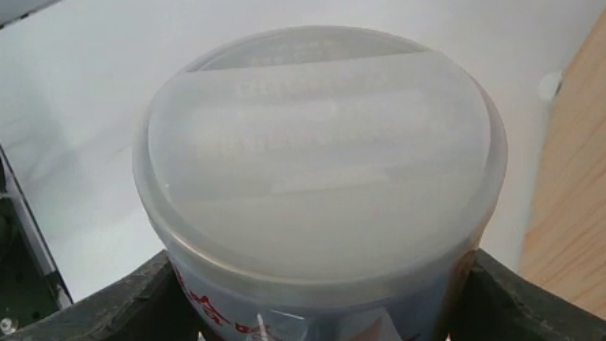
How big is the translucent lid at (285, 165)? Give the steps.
Physical size ≈ 6.1 cm
Edge pixels: (135, 165), (504, 165)
Size in pixels = 504 − 135 = 369 px
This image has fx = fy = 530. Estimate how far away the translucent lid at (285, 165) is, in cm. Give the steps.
Distance = focal length × physical size / size in pixels = 530 × 6.1 / 369 = 8.8 cm
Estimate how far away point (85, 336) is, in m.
0.08
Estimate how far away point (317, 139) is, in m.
0.09
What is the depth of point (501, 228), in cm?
46.8
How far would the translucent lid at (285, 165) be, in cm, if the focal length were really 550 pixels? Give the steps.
Distance = focal length × physical size / size in pixels = 550 × 6.1 / 369 = 9.1 cm
